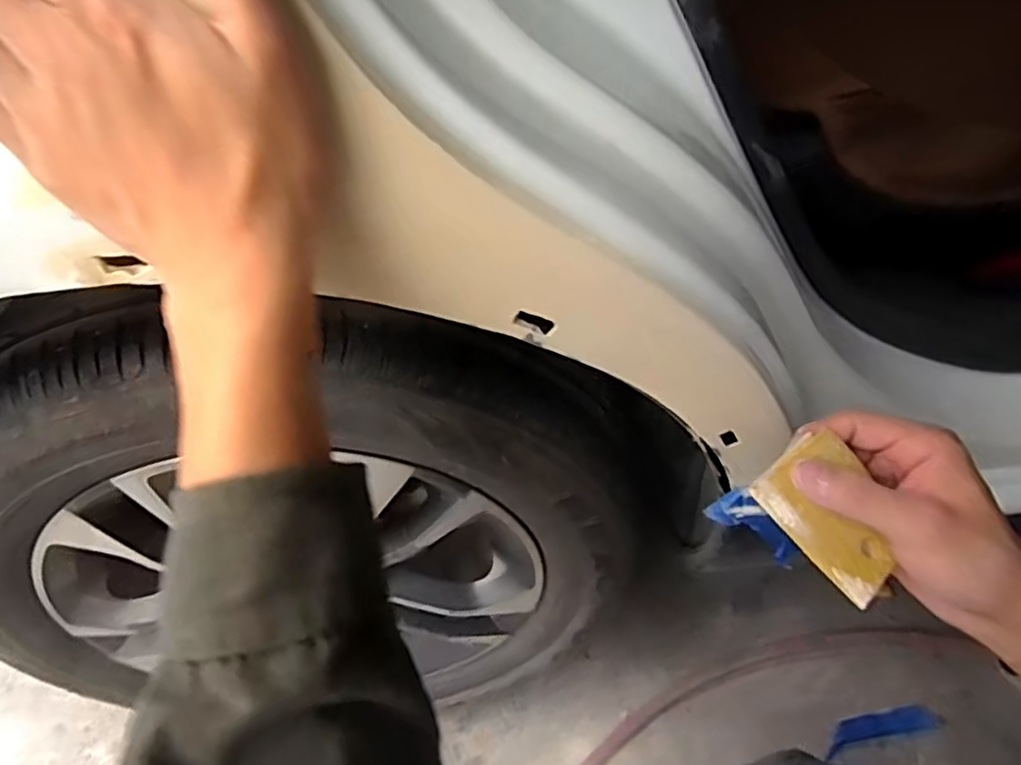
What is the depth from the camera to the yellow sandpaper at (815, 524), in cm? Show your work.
Edge pixels: (782, 454), (893, 574)
Actual size across the view: about 8.2 cm
Size in the image = sqrt((893 - 782)^2 + (574 - 454)^2) = 163 px
Focal length: about 660 px
Distance from the camera = focal length * actual size / size in the image = 660 * 8.2 / 163 = 33.2 cm
